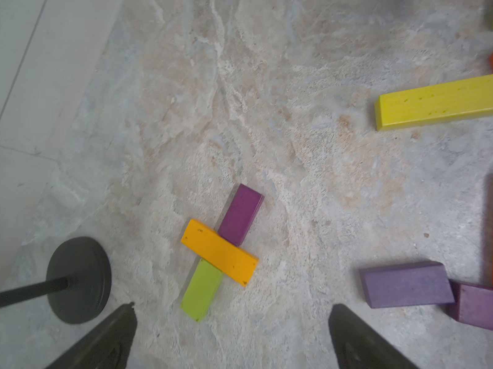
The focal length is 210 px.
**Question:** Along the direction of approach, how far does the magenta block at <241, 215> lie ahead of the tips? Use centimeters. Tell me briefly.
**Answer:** Approximately 13 centimetres.

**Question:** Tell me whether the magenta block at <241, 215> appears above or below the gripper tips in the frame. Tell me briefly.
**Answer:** In the frame, the magenta block at <241, 215> is above the gripper tips.

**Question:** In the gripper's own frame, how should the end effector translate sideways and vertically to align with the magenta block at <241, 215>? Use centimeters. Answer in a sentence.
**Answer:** Go 1 centimetre right and 3 centimetres down.

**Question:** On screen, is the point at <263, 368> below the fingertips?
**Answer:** Yes.

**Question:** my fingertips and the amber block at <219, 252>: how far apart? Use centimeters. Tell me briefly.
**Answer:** My estimate: 13 centimetres.

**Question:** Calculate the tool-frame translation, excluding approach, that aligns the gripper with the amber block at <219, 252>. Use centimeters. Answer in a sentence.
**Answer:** Shift 2 centimetres left and 7 centimetres down.

